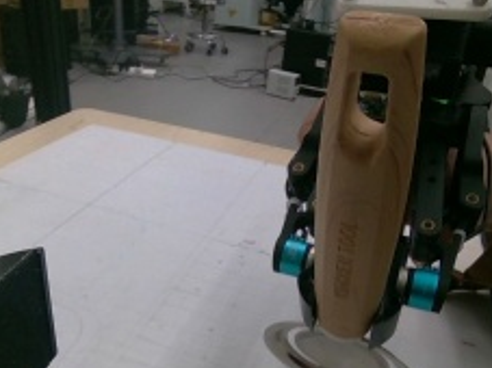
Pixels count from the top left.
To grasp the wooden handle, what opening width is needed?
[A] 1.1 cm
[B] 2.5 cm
[B]
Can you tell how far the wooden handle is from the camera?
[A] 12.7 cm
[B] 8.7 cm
[A]
